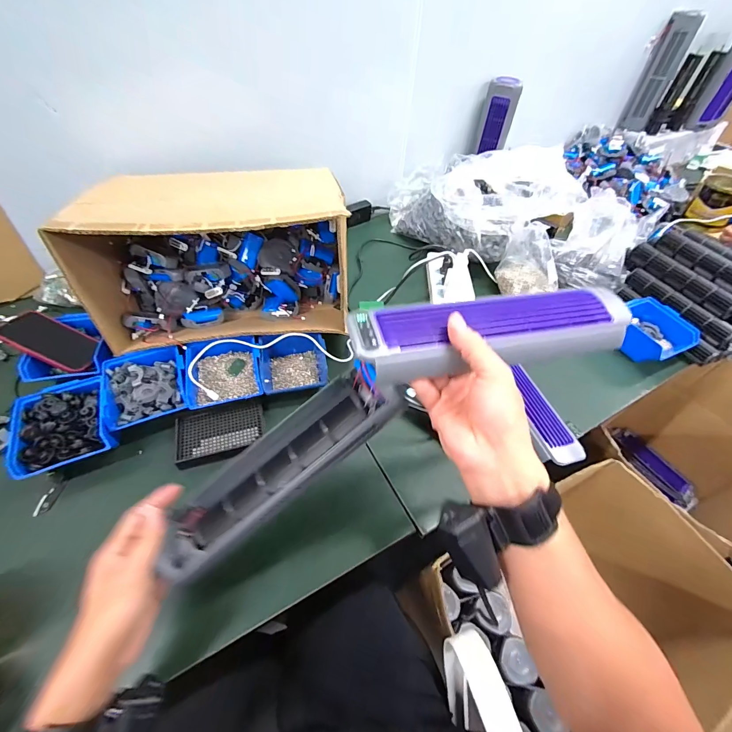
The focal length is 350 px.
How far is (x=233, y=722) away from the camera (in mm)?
440

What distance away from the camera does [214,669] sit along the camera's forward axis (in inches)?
18.58

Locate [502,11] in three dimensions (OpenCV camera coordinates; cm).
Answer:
(39.7, -103.3, 100.6)

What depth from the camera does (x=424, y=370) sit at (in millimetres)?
320

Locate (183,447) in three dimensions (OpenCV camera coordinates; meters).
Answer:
(-0.286, 0.127, 0.540)

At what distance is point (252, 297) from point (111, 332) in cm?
25.5

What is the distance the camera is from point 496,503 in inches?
10.91

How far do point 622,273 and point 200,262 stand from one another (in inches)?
37.92

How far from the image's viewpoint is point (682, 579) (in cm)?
79.2

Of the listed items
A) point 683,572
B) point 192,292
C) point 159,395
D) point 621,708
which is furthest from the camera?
point 683,572

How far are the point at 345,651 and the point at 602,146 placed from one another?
1.540 m

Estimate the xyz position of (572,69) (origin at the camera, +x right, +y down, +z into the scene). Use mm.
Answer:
(680, -975, 1136)

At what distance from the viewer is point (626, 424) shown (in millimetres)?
1404

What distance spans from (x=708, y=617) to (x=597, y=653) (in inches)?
31.81

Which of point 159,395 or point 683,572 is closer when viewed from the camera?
point 159,395

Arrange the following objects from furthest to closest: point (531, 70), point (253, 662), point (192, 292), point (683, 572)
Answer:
1. point (531, 70)
2. point (683, 572)
3. point (192, 292)
4. point (253, 662)

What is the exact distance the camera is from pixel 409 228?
949 mm

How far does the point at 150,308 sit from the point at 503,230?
30.20 inches

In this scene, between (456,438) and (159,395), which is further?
(159,395)

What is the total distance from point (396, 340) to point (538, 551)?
0.204 m

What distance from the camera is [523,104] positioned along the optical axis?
1187 millimetres

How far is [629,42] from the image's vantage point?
110.9 cm

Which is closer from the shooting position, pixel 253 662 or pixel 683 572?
pixel 253 662
